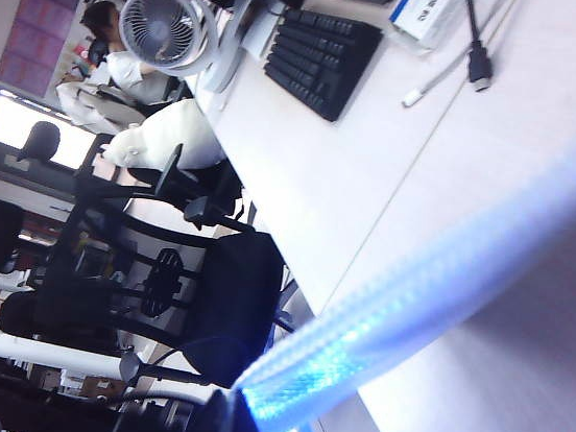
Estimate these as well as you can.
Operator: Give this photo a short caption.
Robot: Sideways view of an office desk
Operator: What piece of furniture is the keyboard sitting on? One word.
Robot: Desk
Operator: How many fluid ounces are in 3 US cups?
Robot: 24 fluid ounces
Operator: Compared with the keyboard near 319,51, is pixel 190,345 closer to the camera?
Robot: No
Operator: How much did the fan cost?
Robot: Can't tell from a photo
